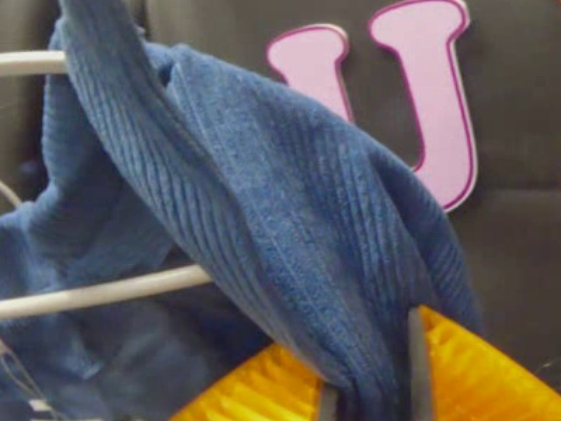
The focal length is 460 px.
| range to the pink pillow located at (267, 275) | not found |
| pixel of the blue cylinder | not found |
| the point at (397, 202) to the point at (97, 407) dist | 15.7 cm |
| 3D dist the point at (407, 190) to the blue garment located at (230, 191) | 6.3 cm |
| measured depth of the point at (98, 337) | 16.1 cm |
